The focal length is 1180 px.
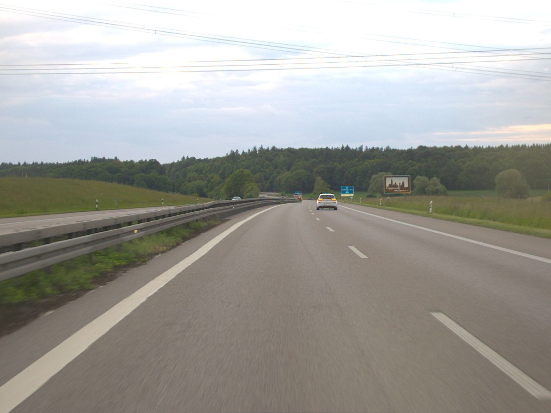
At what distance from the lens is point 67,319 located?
1357 cm

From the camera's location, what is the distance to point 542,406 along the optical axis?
8247 millimetres

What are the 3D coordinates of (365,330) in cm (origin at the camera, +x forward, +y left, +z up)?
(1275, -98, -133)

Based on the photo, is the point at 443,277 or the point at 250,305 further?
the point at 443,277

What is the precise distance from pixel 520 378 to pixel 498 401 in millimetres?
1097

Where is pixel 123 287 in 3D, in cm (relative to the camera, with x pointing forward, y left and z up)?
(1789, 230, -122)

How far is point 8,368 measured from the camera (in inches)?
388

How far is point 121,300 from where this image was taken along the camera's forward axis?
621 inches

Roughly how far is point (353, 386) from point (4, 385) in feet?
8.78

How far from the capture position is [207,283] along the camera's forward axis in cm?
1888

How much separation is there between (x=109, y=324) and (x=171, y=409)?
519 cm

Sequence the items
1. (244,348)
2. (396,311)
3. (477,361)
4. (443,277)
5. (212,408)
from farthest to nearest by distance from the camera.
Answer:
1. (443,277)
2. (396,311)
3. (244,348)
4. (477,361)
5. (212,408)

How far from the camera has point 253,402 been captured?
8.49 metres

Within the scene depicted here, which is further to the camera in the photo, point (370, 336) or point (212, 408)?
point (370, 336)

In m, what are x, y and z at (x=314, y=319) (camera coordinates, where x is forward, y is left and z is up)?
(13.71, -0.45, -1.31)

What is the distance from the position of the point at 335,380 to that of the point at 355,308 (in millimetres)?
5663

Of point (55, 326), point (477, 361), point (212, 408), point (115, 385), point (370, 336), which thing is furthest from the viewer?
point (55, 326)

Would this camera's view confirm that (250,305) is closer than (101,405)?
No

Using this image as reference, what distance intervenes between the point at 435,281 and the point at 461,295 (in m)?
2.49

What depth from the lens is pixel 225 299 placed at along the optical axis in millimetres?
16038

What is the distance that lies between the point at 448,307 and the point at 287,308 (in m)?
2.06

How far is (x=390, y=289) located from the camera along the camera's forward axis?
709 inches

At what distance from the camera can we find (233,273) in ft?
68.9
